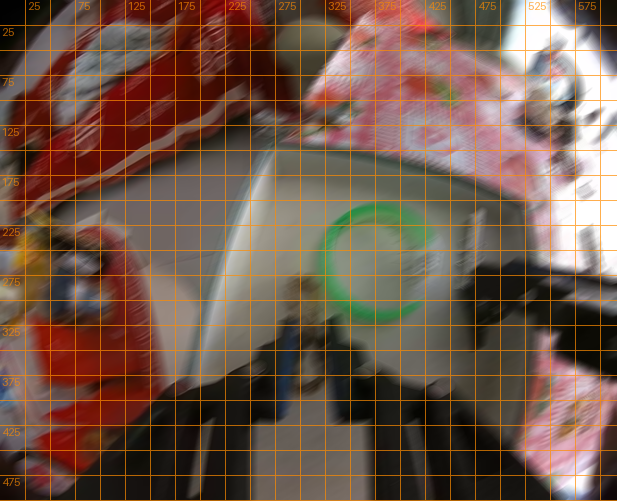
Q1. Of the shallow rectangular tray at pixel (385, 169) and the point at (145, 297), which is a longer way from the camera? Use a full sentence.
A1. Between the point at (145, 297) and the shallow rectangular tray at pixel (385, 169), the one that lies farther from the camera is the point at (145, 297).

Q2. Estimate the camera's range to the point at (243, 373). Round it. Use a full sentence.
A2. From the viewpoint of this photo, the point at (243, 373) is 0.08 m away.

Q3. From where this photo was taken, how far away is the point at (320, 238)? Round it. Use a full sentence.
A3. The point at (320, 238) is at a depth of 0.16 m.

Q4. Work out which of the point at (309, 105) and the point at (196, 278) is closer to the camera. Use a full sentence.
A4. The point at (309, 105) and the point at (196, 278) differ in depth, and the closer of them is the point at (309, 105).

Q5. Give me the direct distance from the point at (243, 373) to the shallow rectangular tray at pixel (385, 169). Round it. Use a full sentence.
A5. The distance from the point at (243, 373) to the shallow rectangular tray at pixel (385, 169) is 0.15 m.

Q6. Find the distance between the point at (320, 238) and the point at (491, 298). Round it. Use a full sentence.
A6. The distance of the point at (320, 238) from the point at (491, 298) is about 0.11 m.

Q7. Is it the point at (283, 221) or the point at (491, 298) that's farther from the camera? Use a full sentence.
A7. Given the point at (283, 221) and the point at (491, 298), the farther one from the lens is the point at (283, 221).

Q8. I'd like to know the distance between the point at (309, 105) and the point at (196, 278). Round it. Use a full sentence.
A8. From the point at (309, 105) to the point at (196, 278) it is 0.70 m.

